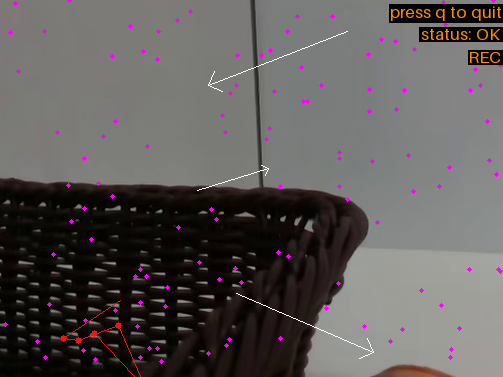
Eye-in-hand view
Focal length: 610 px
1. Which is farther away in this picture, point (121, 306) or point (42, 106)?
Point (42, 106)
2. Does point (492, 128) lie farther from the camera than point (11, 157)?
No
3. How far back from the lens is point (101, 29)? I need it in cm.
78.0 cm
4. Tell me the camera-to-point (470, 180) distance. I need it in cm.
71.5 cm
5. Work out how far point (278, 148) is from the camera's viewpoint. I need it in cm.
76.7 cm
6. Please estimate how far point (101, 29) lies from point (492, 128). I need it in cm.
49.3 cm
